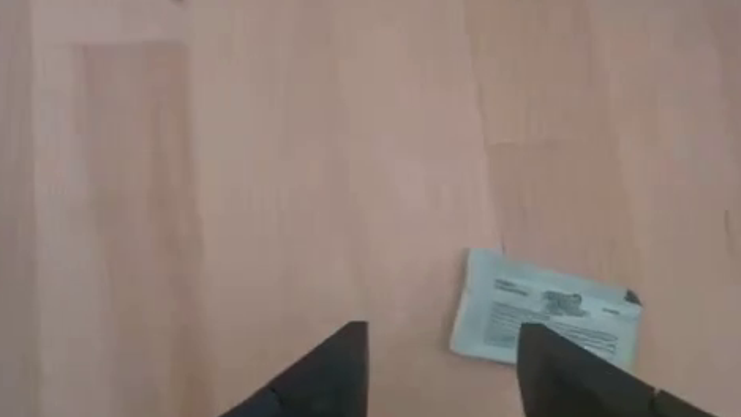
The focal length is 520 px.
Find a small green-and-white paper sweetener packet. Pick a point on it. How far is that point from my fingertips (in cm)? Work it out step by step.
Where the fingertips would meet: pixel (444, 351), depth: about 10.9 cm
Small green-and-white paper sweetener packet: pixel (515, 293), depth: about 16.7 cm
Forward = object depth - fingertip depth = 16.7 - 10.9 = 5.8 cm
Right of the fingertips: about 2.9 cm
Down from the fingertips: about -0.9 cm
Straight-line distance = sqrt(forward^2 + right^2 + down^2) = sqrt(5.8^2 + 2.9^2 + (-0.9)^2) = 6.5 cm
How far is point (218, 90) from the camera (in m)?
0.169
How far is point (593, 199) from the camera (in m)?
0.178
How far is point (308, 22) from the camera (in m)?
0.178
